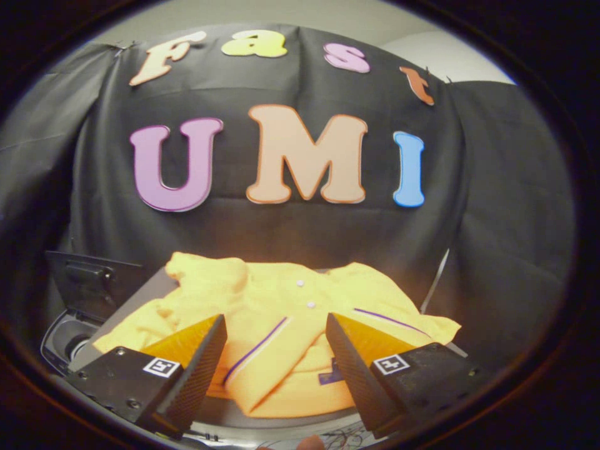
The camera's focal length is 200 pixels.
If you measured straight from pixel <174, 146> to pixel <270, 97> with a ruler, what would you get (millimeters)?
It's about 307 millimeters.
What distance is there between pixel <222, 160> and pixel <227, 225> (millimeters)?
Roughly 201 millimeters.
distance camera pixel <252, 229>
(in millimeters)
About 541 millimeters from the camera.
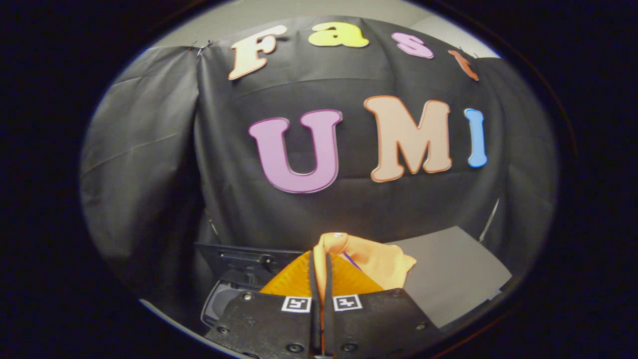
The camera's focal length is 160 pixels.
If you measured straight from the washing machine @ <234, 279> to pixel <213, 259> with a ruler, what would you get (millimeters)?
It's about 119 millimeters.
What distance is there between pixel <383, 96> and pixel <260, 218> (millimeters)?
Roughly 661 millimeters.
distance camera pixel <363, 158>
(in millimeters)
About 484 millimeters from the camera.
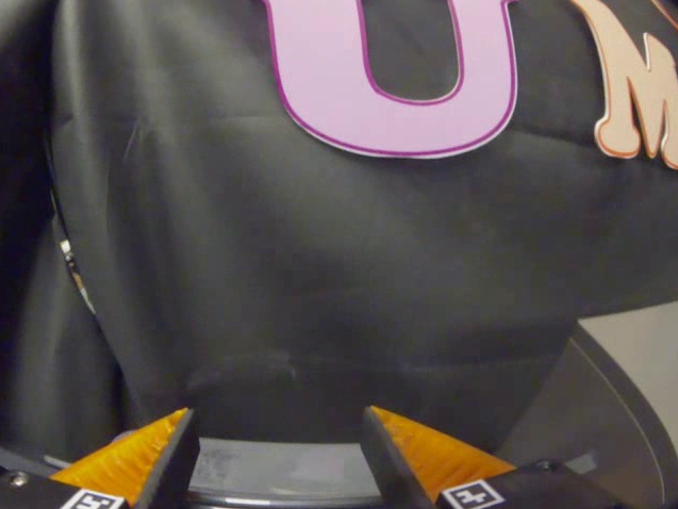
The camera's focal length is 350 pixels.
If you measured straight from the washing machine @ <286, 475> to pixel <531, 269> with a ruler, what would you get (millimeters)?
It's about 374 millimeters.
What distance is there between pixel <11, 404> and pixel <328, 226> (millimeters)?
Roughly 445 millimeters.
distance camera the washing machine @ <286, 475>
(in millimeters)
About 272 millimeters from the camera.
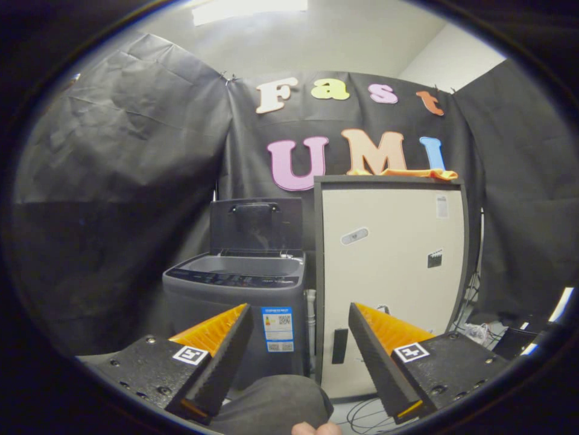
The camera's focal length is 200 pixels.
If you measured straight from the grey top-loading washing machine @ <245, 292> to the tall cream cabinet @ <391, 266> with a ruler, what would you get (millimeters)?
It's about 301 millimeters.
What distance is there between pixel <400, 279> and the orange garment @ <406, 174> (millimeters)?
Roughly 250 millimeters.
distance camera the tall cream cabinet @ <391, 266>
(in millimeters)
About 341 millimeters from the camera.
